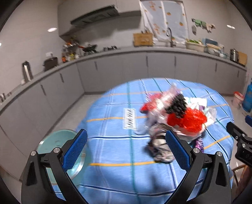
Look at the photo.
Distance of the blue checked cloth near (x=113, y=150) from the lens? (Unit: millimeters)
209 mm
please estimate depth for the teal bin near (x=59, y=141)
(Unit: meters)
0.314 m
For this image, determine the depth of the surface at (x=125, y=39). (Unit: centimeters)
164.8 cm
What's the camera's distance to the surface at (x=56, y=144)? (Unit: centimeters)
30.3 cm
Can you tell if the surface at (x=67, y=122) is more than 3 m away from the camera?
No
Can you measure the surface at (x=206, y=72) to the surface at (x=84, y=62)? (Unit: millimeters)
2133 mm
